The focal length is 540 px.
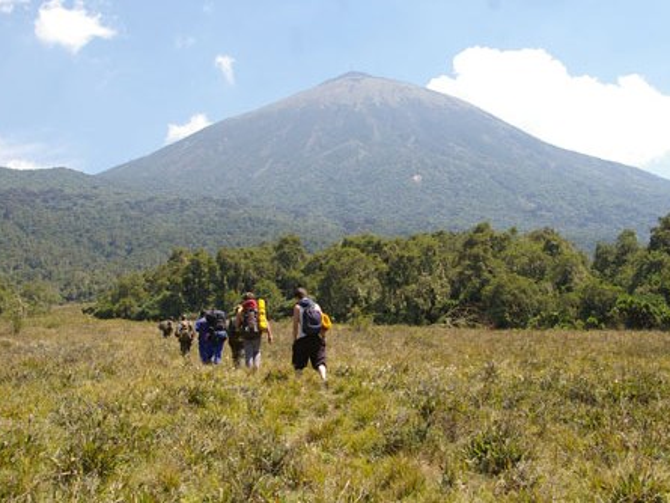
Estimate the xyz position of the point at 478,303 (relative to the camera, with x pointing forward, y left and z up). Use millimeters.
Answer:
(56761, -14877, -5431)

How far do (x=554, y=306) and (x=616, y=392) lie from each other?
42305 mm

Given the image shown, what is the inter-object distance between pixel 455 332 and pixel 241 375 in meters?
20.6

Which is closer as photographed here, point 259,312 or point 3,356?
point 259,312

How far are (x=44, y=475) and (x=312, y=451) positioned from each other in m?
2.62

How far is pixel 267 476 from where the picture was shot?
488 centimetres

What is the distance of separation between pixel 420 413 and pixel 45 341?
2076cm

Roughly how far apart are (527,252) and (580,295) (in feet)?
62.8

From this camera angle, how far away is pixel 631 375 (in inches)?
419

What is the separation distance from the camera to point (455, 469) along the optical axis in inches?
214

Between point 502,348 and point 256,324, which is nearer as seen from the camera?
point 256,324

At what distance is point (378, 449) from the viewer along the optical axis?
6.07m

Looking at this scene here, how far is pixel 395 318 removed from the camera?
61.2 metres

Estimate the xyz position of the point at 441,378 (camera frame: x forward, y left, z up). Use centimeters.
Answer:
(1026, -201, -240)

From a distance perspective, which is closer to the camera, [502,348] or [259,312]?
[259,312]

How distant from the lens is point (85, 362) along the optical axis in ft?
39.1

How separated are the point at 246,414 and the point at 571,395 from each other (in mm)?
5314

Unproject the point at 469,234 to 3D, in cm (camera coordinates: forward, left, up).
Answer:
(7274, -1787, 229)

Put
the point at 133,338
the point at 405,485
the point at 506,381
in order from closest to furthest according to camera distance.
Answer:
the point at 405,485, the point at 506,381, the point at 133,338

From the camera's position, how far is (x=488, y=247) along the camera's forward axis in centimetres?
6576

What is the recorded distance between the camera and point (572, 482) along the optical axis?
5.24 metres

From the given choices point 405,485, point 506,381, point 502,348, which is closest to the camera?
point 405,485

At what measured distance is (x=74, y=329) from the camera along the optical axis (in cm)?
3733
